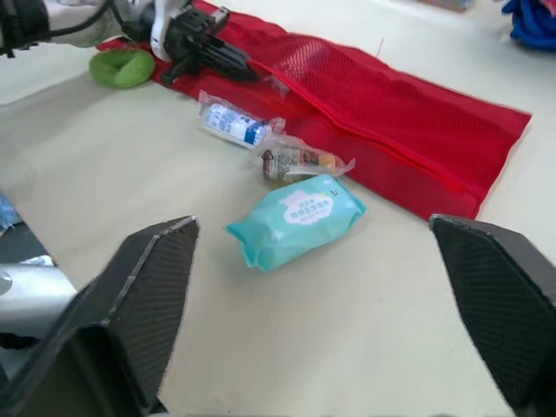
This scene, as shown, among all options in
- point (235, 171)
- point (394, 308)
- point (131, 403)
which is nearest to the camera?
point (131, 403)

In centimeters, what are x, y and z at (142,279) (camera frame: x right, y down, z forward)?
(-2.7, 1.4, 6.6)

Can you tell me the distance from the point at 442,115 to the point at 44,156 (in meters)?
0.391

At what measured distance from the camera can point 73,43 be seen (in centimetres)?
36.8

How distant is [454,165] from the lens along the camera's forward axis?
0.297 meters

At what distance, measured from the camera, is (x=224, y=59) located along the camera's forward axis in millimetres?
368

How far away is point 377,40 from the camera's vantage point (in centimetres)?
44.7

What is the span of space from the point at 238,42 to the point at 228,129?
17.5 cm

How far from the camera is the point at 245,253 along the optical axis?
229 millimetres

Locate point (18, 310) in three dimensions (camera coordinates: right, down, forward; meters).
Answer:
(-0.293, 0.114, 0.380)

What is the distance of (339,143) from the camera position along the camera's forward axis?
1.030 ft

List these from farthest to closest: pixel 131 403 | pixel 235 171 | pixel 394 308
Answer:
pixel 235 171, pixel 394 308, pixel 131 403

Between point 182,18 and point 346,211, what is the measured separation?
279 millimetres

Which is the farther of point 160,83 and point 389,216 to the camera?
point 160,83

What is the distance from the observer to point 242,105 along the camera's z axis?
0.355 metres

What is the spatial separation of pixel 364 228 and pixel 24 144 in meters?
0.333

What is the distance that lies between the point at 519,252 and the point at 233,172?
255mm

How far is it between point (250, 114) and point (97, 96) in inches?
7.20

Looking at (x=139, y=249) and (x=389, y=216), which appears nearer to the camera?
(x=139, y=249)

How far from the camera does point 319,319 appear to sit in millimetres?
219

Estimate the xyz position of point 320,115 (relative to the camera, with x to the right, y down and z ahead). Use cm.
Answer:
(4.1, -9.4, 33.9)

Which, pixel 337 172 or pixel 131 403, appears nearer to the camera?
pixel 131 403

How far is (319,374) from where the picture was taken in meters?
0.197
